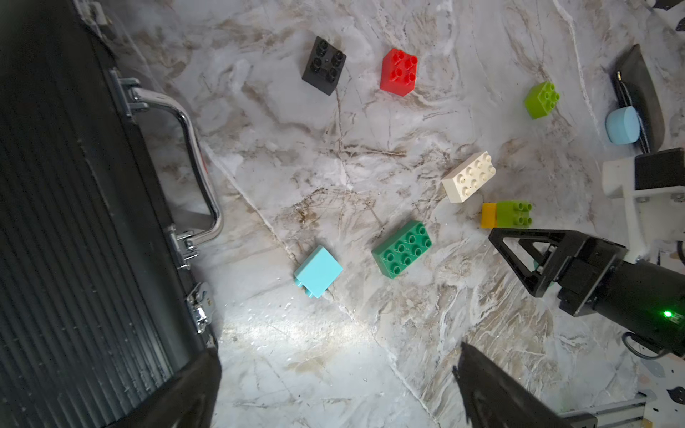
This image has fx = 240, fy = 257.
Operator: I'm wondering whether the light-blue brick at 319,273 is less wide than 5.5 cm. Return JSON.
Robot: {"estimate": true}
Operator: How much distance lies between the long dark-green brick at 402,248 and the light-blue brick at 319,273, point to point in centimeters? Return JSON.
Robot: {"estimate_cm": 9.4}
